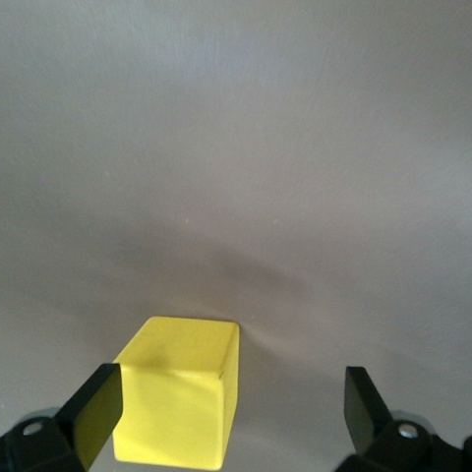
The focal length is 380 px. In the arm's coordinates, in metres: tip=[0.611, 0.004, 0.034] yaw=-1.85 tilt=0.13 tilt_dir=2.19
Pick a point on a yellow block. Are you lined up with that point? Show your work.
Yellow block: at (179, 361)
Going straight down, the gripper lands at: (242, 354)
Error right in the picture ~ -0.024 m
Error up in the picture ~ 0.008 m
Picture right, in the arm's axes = (cos(yaw), sin(yaw)) = (cos(-1.85), sin(-1.85)) = (-0.276, -0.961)
Picture up, in the arm's axes = (-sin(yaw), cos(yaw)) = (0.961, -0.276)
Move = error right * picture right + error up * picture up = -0.024 * (-0.276, -0.961) + 0.008 * (0.961, -0.276) = (0.014, 0.021) m
New position = tip + move = (0.611, 0.004) + (0.014, 0.021) = (0.625, 0.025) m
Length of the move = sqrt(0.014**2 + 0.021**2) = 0.025 m
Lined up (within 0.02 m)? 0.025 >= 0.02, so no
